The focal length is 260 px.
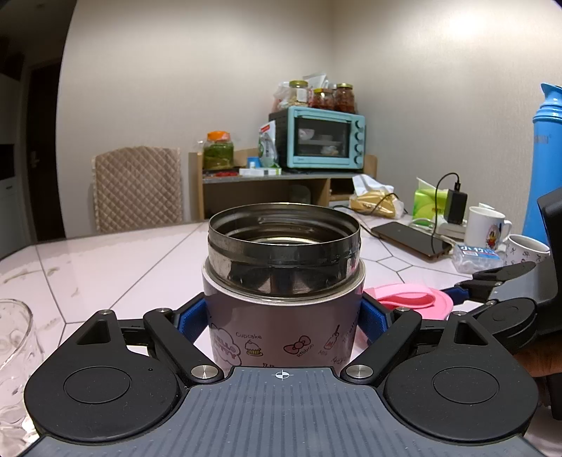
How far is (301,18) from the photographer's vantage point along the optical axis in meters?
1.214

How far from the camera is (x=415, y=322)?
85mm

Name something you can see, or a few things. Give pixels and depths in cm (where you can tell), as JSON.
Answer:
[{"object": "pink Hello Kitty thermos jar", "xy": [281, 338], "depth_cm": 9.6}, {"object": "clear glass", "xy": [14, 355]}, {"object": "blue thermos flask", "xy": [544, 158]}, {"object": "green tissue pack", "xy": [427, 202], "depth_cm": 56.7}, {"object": "white mug", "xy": [487, 227], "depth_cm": 37.3}]

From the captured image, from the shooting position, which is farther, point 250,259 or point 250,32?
point 250,32

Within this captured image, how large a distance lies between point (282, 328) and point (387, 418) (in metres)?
0.057

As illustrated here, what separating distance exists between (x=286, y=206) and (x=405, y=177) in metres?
1.128

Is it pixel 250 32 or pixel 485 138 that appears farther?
pixel 250 32

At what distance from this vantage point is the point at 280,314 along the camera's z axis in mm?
93

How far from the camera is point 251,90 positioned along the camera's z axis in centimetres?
125.1

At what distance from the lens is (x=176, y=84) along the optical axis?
42.98 inches

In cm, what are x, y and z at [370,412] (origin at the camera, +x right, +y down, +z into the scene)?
(1.9, 3.9, 4.5)

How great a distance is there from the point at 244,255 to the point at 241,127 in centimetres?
133.2

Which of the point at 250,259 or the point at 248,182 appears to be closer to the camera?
the point at 250,259

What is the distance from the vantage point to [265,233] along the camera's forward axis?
0.459ft

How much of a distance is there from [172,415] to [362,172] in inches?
55.62

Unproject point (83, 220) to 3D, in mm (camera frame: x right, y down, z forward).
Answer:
(-1021, -58, 1075)

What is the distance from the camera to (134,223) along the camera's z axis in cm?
104.9

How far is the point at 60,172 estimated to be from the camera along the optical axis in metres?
0.953
